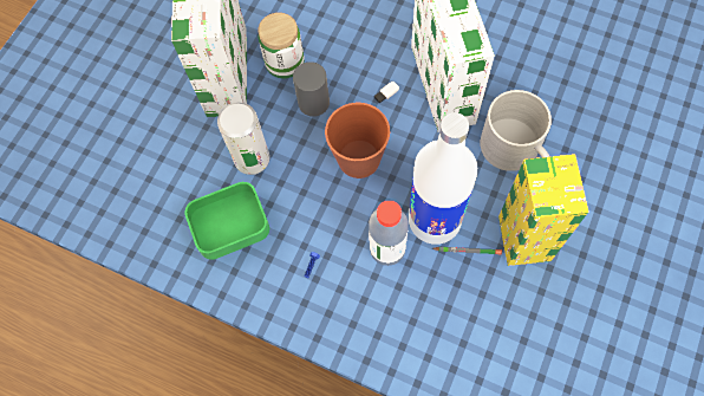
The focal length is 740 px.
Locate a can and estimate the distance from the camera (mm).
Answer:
[243, 137], 984 mm

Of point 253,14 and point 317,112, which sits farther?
point 253,14

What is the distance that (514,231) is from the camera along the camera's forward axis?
3.189 feet

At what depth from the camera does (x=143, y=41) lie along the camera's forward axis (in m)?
1.192

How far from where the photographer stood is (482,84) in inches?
39.52

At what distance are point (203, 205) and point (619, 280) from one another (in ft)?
1.952

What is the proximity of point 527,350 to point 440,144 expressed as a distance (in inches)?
13.61

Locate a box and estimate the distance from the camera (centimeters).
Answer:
(209,25), 94.4 centimeters

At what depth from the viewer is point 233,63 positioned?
1033mm

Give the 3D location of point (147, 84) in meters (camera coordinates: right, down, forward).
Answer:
(-0.320, -0.178, 1.164)

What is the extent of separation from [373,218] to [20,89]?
2.036 feet

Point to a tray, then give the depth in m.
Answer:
[227,220], 1.076 m

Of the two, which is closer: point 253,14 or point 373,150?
point 373,150

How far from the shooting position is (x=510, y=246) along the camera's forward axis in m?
1.004

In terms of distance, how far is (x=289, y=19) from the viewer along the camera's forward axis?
1.082 m

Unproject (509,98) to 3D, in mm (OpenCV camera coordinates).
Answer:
(226, -142, 1057)

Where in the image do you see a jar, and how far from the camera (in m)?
(280,44), 1.069 m

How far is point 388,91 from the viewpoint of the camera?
3.722 feet

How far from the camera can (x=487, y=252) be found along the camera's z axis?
3.423ft

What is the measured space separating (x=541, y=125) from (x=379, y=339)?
0.381m
